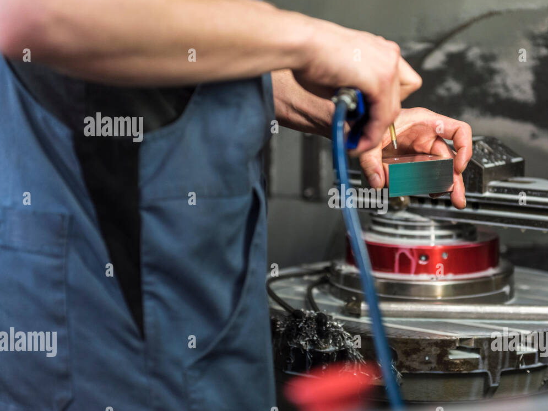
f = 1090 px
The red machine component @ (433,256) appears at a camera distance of 1.54 m.
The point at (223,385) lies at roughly 1.11 m from the camera.
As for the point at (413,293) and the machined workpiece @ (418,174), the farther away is the point at (413,293).
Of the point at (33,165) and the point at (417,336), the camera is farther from the point at (417,336).
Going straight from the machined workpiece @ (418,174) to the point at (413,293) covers 0.26 m.
